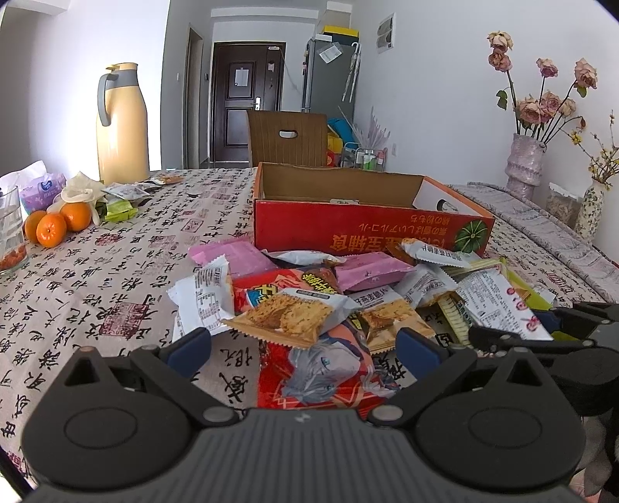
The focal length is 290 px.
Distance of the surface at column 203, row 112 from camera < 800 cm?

Yes.

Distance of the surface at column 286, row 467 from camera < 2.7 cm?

No.

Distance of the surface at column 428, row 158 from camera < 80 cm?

No.

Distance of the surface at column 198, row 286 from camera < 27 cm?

Yes.

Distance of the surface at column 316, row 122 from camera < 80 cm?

No.

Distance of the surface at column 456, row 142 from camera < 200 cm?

Yes.

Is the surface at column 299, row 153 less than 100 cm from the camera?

No.

